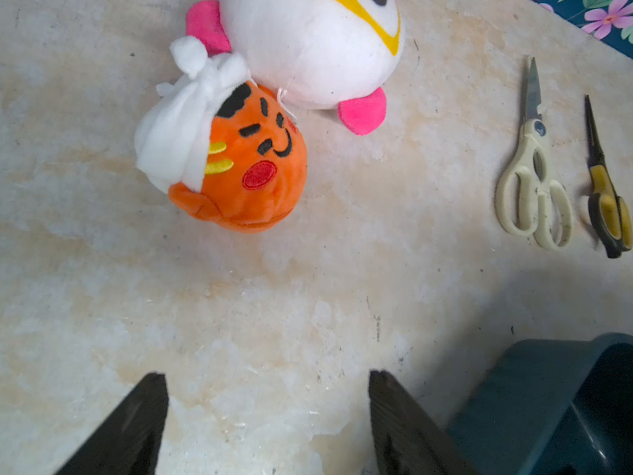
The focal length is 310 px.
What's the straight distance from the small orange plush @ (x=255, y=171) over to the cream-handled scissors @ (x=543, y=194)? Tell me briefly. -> 11.6 inches or so.
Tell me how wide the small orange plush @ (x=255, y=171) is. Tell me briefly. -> Around 2.3 inches across.
